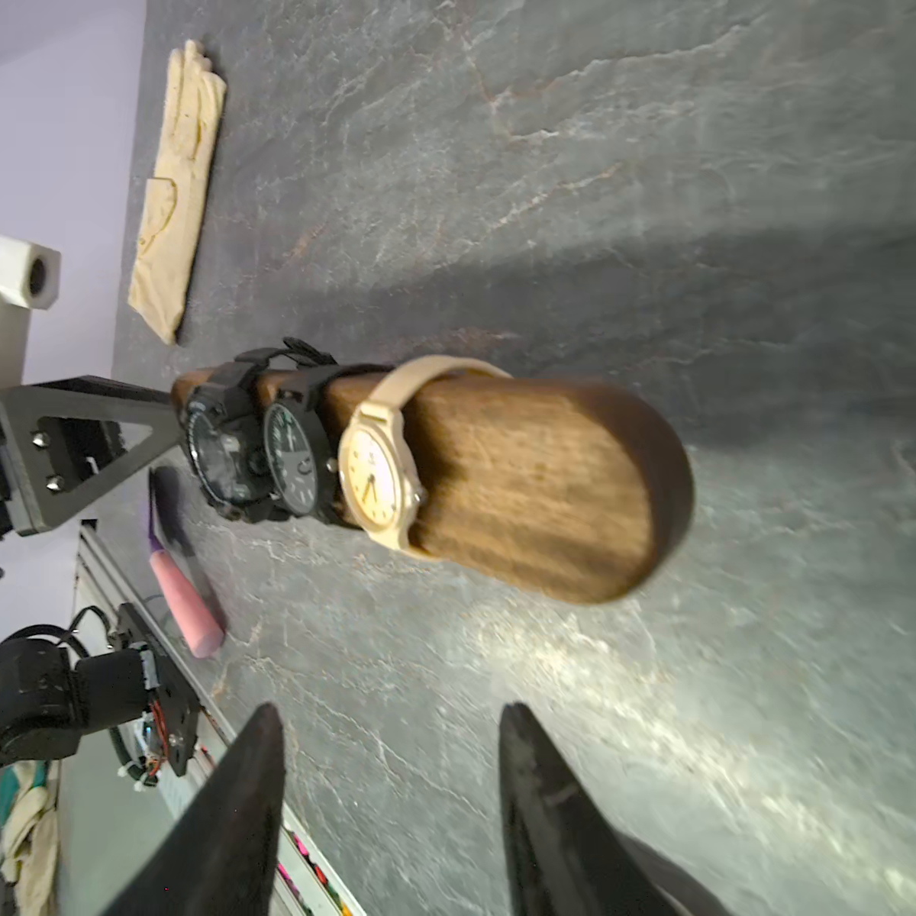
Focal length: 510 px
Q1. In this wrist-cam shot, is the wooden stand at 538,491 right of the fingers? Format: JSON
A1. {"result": true}

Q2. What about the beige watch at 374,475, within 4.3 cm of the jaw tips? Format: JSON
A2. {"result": false}

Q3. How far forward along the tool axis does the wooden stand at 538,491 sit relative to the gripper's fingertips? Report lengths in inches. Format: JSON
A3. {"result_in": 1.6}

